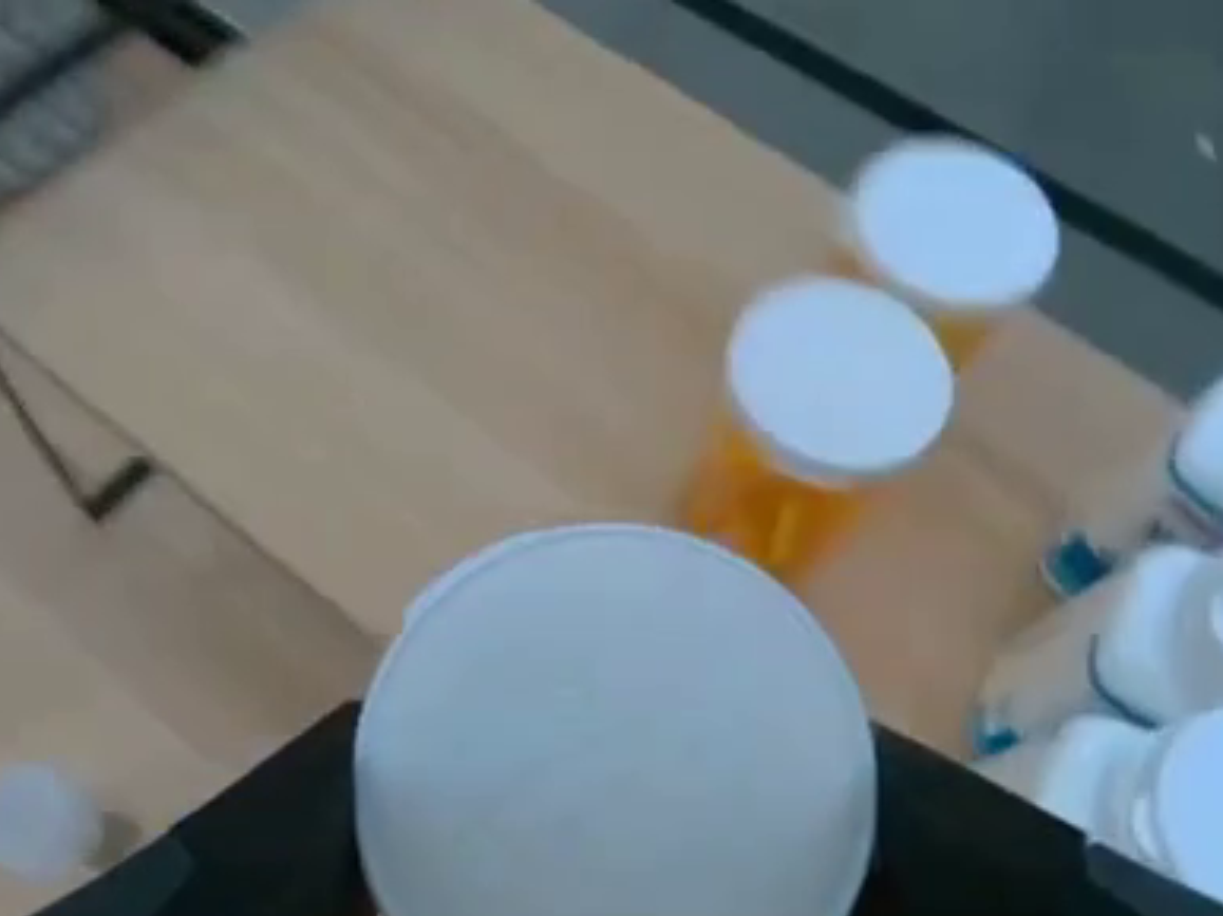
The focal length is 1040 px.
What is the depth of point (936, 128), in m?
1.556
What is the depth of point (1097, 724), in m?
0.181
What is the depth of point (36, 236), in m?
0.291
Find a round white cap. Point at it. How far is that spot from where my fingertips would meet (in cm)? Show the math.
Where the fingertips would meet: at (599, 753), depth ≈ 10.9 cm
Round white cap: at (952, 223), depth ≈ 22.2 cm
Ahead = object depth − fingertip depth = 22.2 − 10.9 = 11.3 cm
Right of the fingertips ≈ 8.7 cm
Down from the fingertips ≈ -9.5 cm
Distance = √(ahead² + right² + down²) = √(11.3² + 8.7² + (-9.5)²) = 17.1 cm
